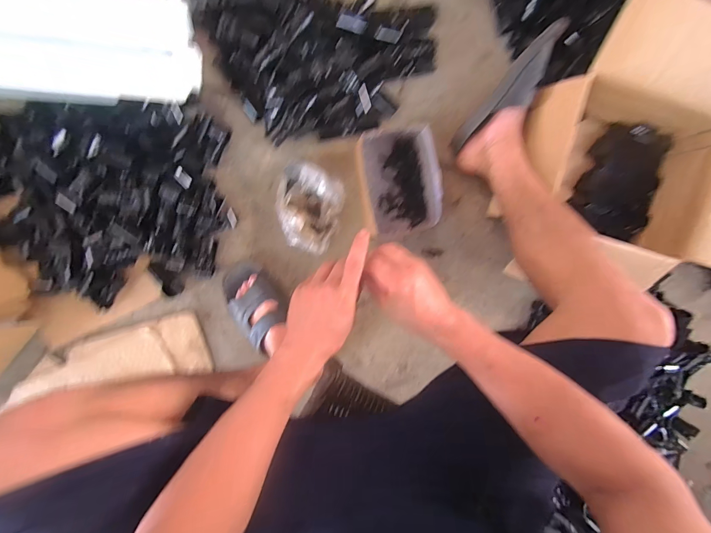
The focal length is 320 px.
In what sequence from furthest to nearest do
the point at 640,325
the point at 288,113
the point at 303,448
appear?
the point at 288,113
the point at 303,448
the point at 640,325

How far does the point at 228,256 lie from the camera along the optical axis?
2.179ft

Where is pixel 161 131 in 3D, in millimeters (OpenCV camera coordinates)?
(-364, -254, 605)

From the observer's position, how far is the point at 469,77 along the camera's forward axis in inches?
27.30

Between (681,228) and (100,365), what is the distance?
1217 millimetres

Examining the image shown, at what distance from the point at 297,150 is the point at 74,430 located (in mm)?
555

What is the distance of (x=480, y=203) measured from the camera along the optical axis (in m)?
0.710

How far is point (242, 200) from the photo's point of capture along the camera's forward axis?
66.6 cm

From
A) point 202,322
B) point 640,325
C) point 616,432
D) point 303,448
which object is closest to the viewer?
point 616,432

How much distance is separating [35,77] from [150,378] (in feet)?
2.260

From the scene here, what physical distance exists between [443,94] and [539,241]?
39.1cm

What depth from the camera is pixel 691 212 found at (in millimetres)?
635

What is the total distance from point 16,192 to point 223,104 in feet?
1.371

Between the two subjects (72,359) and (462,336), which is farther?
(72,359)

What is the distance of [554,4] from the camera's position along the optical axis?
65.6 centimetres

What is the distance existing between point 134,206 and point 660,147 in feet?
3.524

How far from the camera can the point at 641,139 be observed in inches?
27.02

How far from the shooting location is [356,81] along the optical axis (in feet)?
2.065

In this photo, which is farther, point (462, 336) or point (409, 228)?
point (409, 228)

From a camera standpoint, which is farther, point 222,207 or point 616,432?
point 222,207

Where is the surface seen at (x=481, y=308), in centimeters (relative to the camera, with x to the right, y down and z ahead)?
(28.6, 9.6, 73.2)

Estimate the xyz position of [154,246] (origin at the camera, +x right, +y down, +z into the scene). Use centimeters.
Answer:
(-39.1, -3.9, 62.6)

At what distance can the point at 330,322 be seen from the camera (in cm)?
39.3
